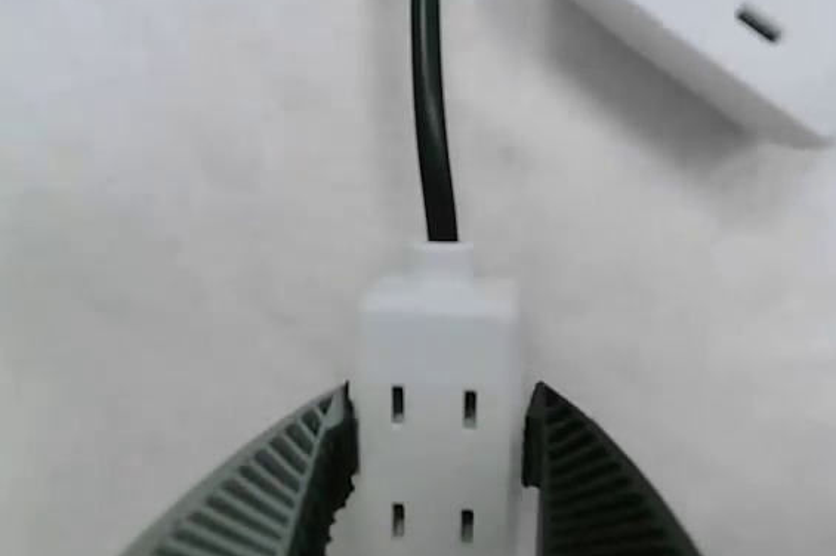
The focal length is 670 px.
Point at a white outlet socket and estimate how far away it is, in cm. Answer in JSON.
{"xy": [440, 331], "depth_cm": 10.8}
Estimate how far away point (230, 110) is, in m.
0.13
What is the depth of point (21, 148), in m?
0.13
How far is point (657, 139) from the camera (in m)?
0.12
